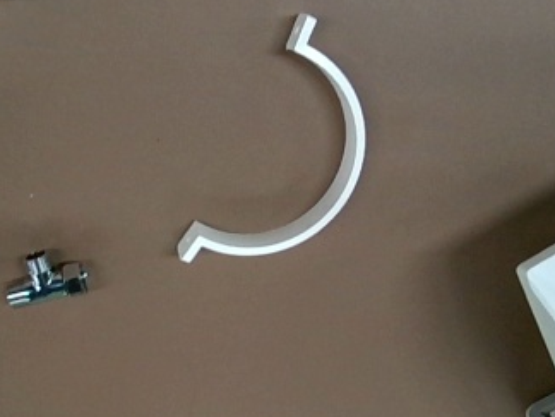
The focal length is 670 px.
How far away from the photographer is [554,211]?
0.57 metres

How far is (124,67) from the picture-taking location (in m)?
0.45

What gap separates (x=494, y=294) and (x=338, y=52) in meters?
0.25

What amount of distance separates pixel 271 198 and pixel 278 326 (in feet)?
0.36

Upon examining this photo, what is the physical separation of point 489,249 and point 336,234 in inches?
5.22

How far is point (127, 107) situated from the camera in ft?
1.51

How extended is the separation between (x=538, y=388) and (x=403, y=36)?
34.7 cm

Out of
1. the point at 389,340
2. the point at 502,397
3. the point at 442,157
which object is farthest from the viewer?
the point at 502,397

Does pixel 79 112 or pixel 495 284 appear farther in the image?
pixel 495 284

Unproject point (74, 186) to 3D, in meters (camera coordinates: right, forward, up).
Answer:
(-0.148, 0.469, 0.016)

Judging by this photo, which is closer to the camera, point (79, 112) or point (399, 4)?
point (79, 112)

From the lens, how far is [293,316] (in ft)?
1.79

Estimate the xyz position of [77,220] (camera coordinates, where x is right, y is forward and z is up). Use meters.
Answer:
(-0.148, 0.477, -0.009)

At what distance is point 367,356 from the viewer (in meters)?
0.57

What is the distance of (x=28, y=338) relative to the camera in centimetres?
49.6

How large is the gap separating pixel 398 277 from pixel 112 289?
23.1cm

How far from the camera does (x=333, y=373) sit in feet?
1.87

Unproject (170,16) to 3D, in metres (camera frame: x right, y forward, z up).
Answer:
(-0.074, 0.450, 0.131)

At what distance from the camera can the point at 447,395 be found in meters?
0.61

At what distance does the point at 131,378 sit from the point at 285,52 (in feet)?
0.93

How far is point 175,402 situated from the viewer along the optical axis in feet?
1.78

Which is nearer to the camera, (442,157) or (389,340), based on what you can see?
(442,157)

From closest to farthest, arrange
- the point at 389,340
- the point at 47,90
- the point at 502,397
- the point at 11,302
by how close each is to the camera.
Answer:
the point at 47,90 → the point at 11,302 → the point at 389,340 → the point at 502,397
